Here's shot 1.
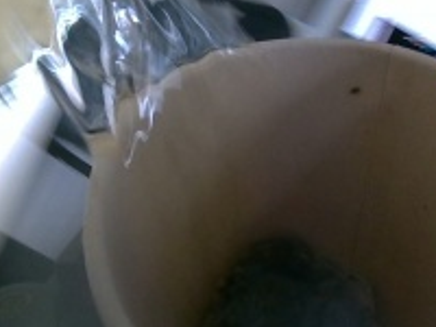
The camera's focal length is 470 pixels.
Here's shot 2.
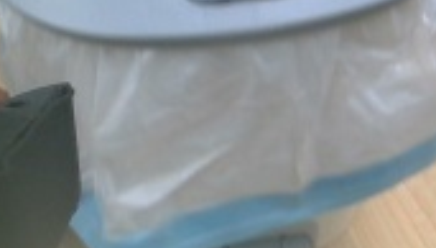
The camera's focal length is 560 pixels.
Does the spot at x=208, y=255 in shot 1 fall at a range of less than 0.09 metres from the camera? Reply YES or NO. NO
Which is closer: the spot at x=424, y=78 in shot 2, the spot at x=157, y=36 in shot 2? the spot at x=157, y=36 in shot 2
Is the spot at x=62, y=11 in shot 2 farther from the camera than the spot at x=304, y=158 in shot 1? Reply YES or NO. YES
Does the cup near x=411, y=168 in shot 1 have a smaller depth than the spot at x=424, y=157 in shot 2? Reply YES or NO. YES
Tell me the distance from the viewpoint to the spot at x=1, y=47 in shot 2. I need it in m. 0.209 metres
